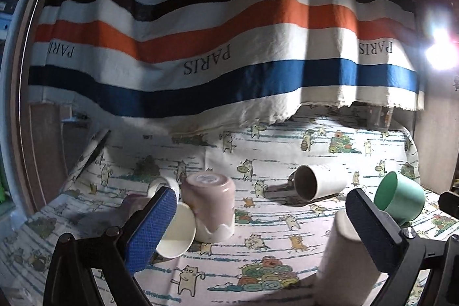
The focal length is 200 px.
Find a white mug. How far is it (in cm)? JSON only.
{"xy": [319, 184], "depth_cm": 38.8}
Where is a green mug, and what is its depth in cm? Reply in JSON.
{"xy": [399, 196], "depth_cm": 27.8}
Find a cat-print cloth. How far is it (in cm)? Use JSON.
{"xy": [248, 284], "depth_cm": 18.6}
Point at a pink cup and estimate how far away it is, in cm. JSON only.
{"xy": [208, 193], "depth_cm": 25.3}
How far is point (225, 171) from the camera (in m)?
0.46
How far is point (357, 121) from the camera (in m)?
0.62
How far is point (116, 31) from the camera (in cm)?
33.2
